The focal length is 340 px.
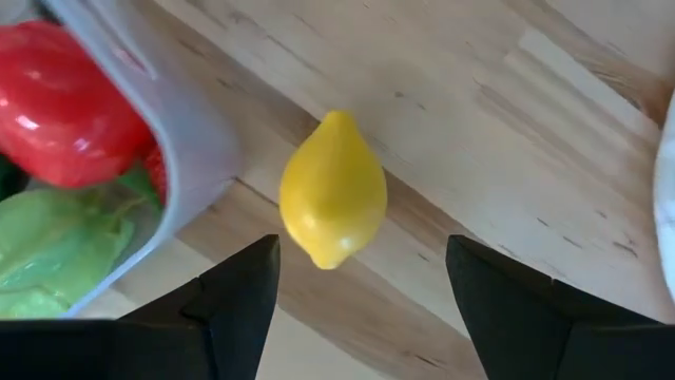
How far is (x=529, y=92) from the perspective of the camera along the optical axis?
153 mm

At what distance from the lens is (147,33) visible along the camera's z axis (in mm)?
156

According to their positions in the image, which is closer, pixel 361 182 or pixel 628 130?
pixel 361 182

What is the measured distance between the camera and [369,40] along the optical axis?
6.02 inches

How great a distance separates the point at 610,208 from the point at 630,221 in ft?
0.038

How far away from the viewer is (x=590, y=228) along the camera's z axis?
160 mm

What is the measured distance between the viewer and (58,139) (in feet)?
0.370

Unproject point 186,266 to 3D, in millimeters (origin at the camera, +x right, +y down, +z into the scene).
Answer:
(-78, 37, 172)

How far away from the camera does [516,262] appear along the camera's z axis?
86 mm

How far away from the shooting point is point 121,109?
0.121m

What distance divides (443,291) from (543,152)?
81mm

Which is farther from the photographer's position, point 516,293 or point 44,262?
point 44,262

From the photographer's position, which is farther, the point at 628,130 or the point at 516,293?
the point at 628,130

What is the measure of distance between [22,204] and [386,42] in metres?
0.159

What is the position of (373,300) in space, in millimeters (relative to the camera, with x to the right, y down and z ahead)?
(17, 54, 171)

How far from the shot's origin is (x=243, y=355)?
0.076 metres

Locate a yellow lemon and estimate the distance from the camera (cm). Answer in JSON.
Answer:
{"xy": [332, 190], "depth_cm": 12.3}

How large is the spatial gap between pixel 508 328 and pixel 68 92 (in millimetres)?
146
